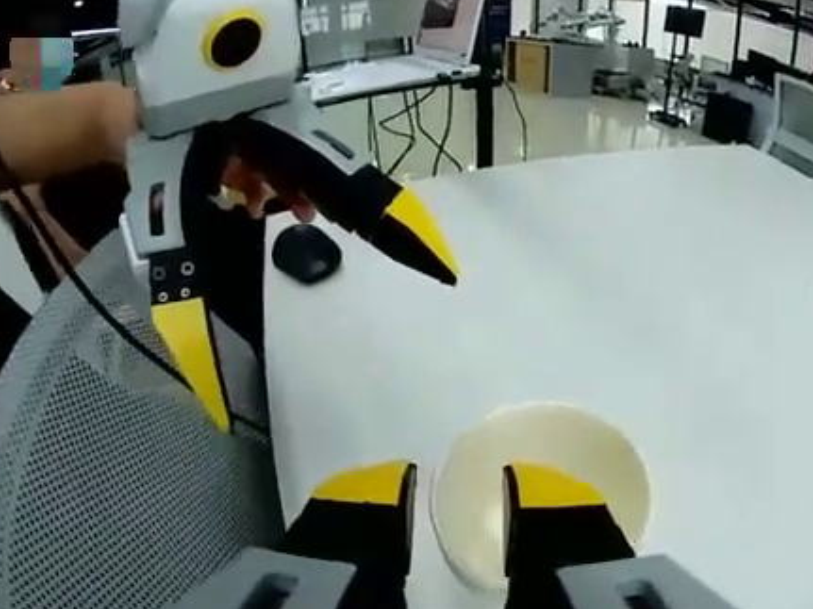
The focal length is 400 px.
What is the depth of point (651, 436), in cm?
24.3
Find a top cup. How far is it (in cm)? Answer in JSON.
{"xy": [576, 436], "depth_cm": 13.7}
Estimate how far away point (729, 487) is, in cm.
19.9
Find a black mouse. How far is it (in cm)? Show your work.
Pixel: (306, 255)
Opposite edges: (286, 274), (325, 235)
Span in the image = √((325 - 286)² + (274 - 235)²) = 55 px
Physical span ≈ 5.9 cm
Depth = focal length × physical span / span in the image = 400 × 5.9 / 55 = 42.9 cm
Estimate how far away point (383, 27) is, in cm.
477.4
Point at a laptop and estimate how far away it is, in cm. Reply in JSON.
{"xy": [425, 25], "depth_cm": 73.4}
